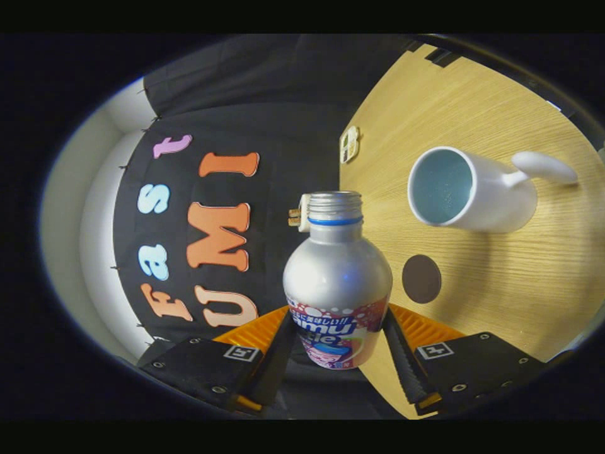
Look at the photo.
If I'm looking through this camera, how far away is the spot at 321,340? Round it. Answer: 0.11 m.
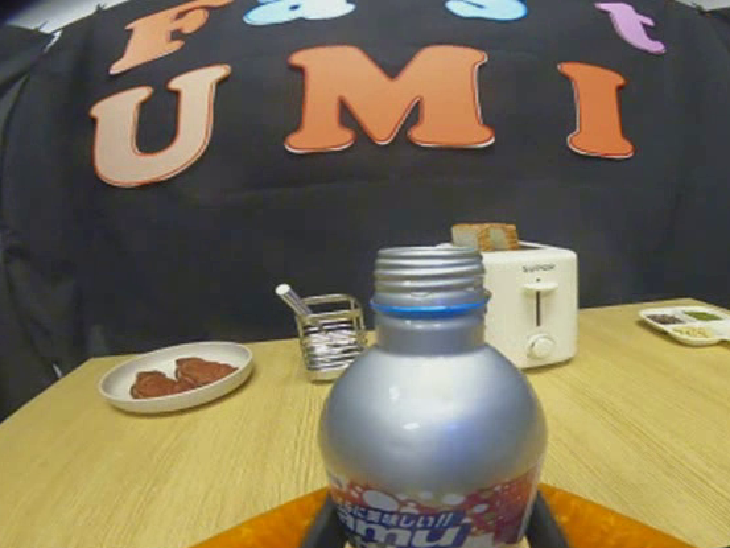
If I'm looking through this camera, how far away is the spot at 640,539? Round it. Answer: 0.07 m.
